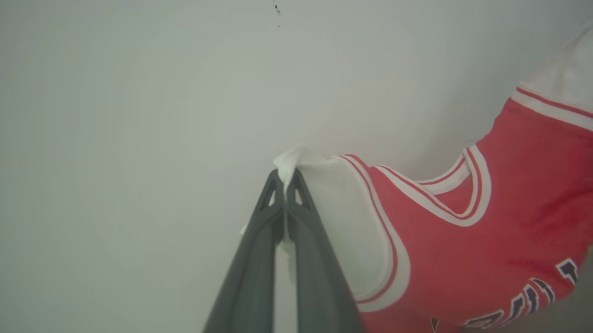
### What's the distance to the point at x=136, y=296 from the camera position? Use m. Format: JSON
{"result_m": 0.352}

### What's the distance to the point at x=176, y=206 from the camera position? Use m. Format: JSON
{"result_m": 0.319}

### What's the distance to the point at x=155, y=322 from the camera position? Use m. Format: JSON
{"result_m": 0.373}

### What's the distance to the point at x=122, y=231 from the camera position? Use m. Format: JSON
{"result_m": 0.316}

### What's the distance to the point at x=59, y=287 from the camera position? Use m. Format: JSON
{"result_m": 0.324}

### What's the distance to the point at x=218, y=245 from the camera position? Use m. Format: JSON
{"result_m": 0.348}

